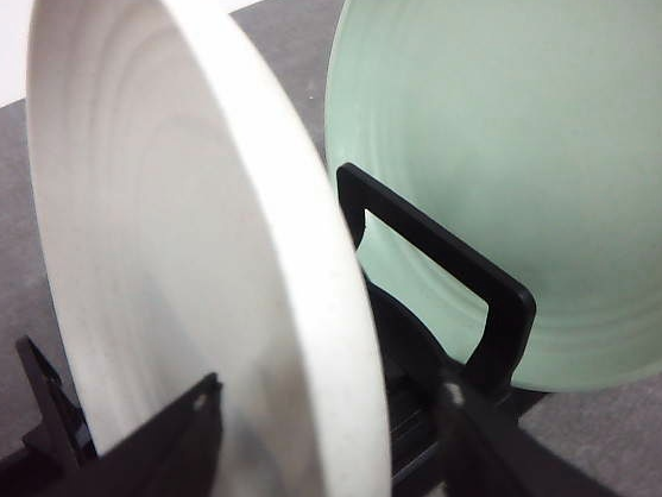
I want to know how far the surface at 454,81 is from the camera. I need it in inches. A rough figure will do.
10 inches
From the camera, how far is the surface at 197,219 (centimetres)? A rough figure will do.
15 centimetres
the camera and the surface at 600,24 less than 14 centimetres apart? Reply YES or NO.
NO
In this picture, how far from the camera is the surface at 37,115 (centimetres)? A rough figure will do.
21 centimetres
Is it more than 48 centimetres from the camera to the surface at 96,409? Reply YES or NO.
NO
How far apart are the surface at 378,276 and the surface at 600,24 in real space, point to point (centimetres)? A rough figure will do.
14 centimetres
